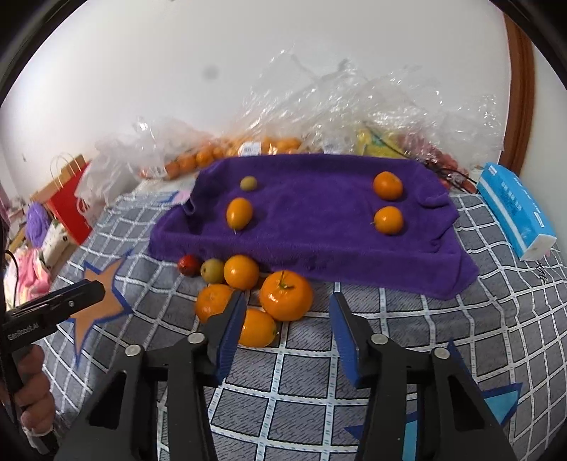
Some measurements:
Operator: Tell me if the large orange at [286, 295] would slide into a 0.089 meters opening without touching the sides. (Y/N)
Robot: Y
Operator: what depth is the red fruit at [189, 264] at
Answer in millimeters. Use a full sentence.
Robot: Looking through the camera, the red fruit at [189, 264] is about 216 millimeters away.
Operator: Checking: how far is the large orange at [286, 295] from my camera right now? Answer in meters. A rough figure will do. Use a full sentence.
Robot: In camera coordinates, the large orange at [286, 295] has a depth of 0.16 meters.
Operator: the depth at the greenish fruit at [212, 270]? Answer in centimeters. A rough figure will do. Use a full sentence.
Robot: From where the picture was taken, the greenish fruit at [212, 270] is about 20 centimeters away.
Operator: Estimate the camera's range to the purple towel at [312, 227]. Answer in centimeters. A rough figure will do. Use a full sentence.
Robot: The z-distance from the camera to the purple towel at [312, 227] is 25 centimeters.
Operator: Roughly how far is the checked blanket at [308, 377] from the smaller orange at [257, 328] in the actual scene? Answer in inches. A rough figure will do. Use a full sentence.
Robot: The distance separating the checked blanket at [308, 377] and the smaller orange at [257, 328] is roughly 2 inches.
